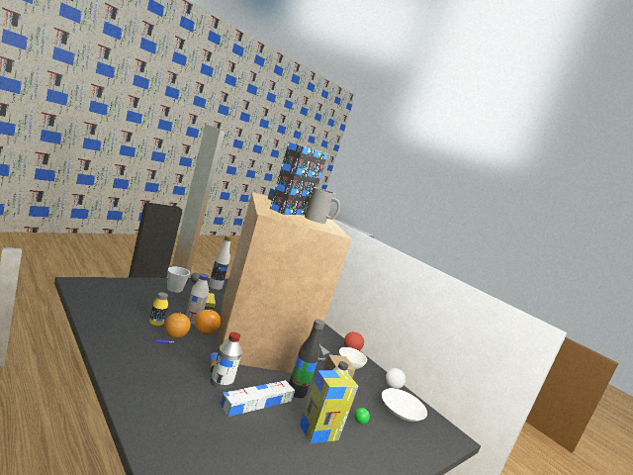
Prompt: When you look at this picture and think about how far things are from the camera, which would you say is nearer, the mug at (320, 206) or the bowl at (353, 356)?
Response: mug

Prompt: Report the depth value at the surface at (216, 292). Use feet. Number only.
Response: 5.5

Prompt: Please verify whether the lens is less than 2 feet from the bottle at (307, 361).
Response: Nope

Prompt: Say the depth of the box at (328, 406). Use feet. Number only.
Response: 3.2

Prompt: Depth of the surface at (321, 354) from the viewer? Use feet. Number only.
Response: 4.7

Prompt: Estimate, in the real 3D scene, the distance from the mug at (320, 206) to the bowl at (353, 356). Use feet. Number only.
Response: 1.9

